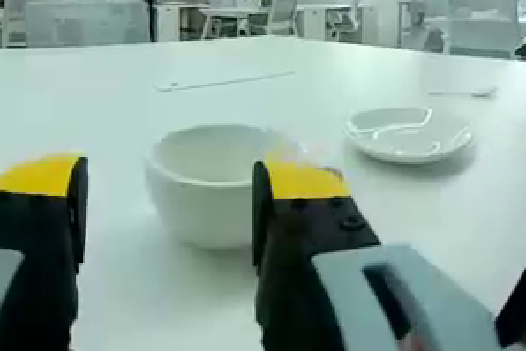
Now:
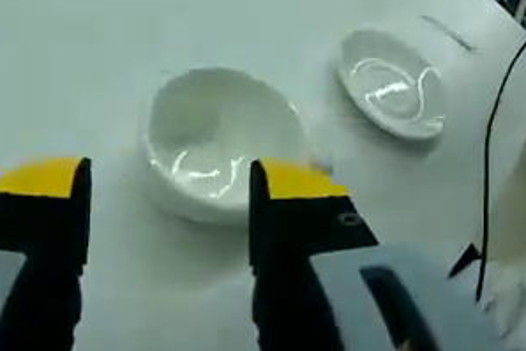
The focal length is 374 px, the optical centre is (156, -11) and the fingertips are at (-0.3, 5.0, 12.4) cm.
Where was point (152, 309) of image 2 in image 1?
[164, 328]
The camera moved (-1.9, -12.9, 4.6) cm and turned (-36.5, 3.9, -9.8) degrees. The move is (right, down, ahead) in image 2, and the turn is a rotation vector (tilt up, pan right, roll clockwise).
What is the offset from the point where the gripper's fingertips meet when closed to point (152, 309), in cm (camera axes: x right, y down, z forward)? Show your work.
Match in image 1: (164, 328)
Lens distortion: too large to triangulate
Depth ≈ 15.4 cm
Right of the camera ≈ -0.2 cm
Down from the camera ≈ 18.3 cm
Offset = (right, down, depth) - fingertips = (-0.2, 18.3, 15.4) - (-0.3, 5.0, 12.4) = (0.1, 13.3, 3.0) cm
Between the fingers? no
